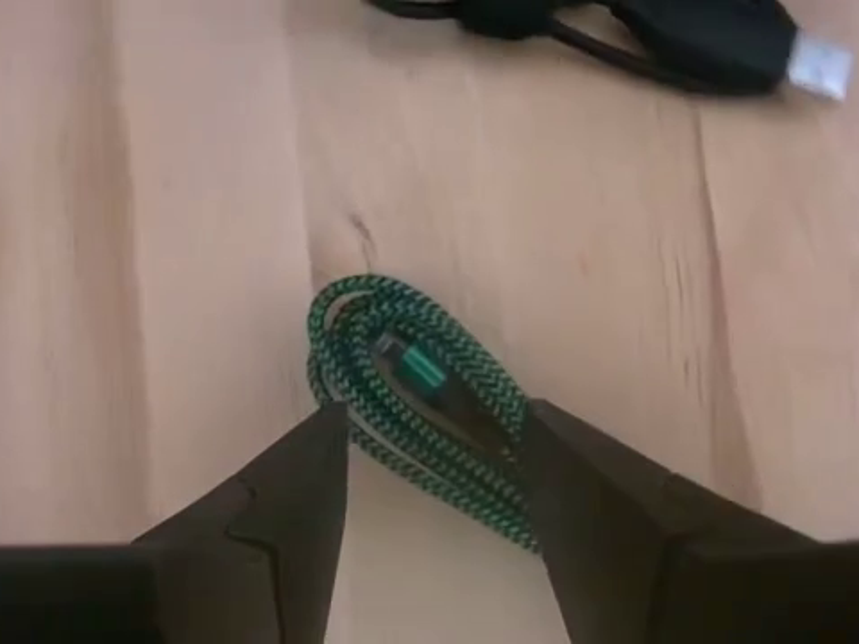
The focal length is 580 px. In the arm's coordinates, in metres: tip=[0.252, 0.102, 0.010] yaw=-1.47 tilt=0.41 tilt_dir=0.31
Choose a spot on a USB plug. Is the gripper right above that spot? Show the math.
USB plug: at (675, 45)
Going straight down, the gripper lands at: (438, 415)
Offset right in the image ≈ 0.050 m
Offset up in the image ≈ 0.078 m
Image right, in the arm's axes = (cos(yaw), sin(yaw)) = (cos(-1.47), sin(-1.47)) = (0.101, -0.995)
Image up, in the arm's axes = (-sin(yaw), cos(yaw)) = (0.995, 0.101)
Move = offset right × image right + offset up × image up = 0.050 × (0.101, -0.995) + 0.078 × (0.995, 0.101) = (0.083, -0.042) m
Target = tip + move = (0.252, 0.102) + (0.083, -0.042) = (0.335, 0.060) m
Length of the move = √(0.083² + (-0.042)²) = 0.093 m
Lined up (within 0.02 m)? 0.093 ≥ 0.02, so no
